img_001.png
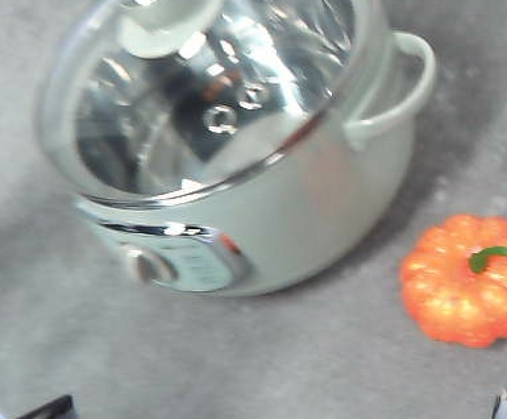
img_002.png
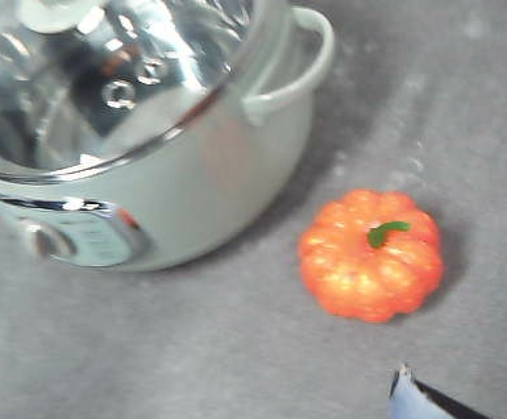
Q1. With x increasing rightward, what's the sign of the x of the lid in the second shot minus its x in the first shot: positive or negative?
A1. negative

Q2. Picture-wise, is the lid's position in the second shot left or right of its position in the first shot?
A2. left

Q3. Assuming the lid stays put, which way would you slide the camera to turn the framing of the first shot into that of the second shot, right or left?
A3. right

